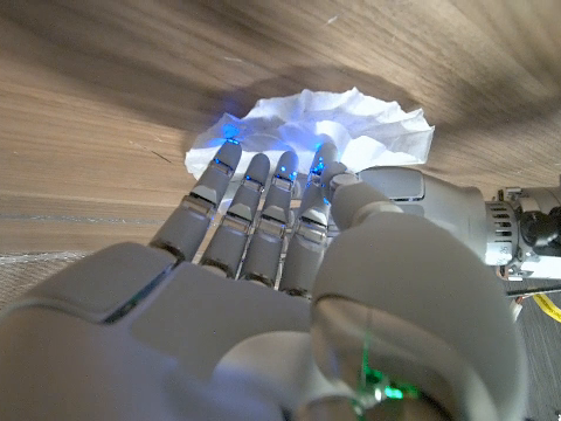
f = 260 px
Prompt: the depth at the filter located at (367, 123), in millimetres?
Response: I'd estimate 158 millimetres.

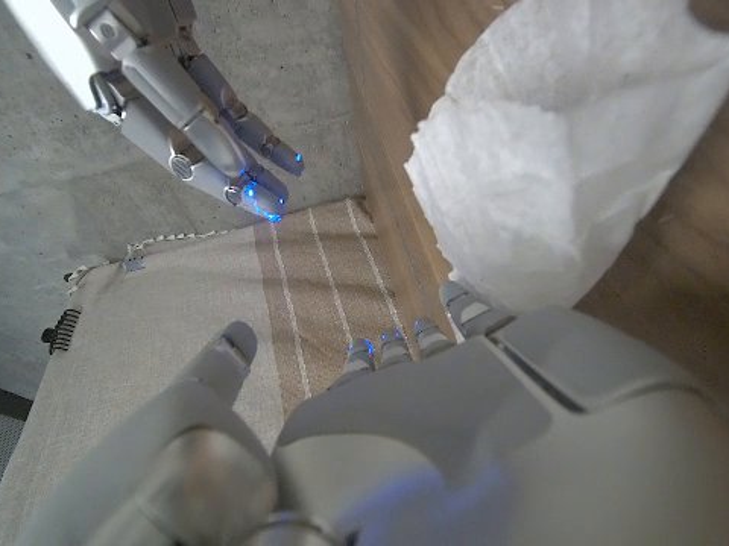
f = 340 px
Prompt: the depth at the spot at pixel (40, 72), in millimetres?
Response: I'd estimate 671 millimetres.

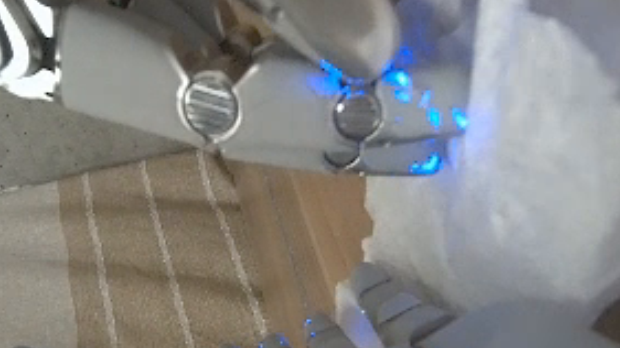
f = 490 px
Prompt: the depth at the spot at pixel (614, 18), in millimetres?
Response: I'd estimate 104 millimetres.

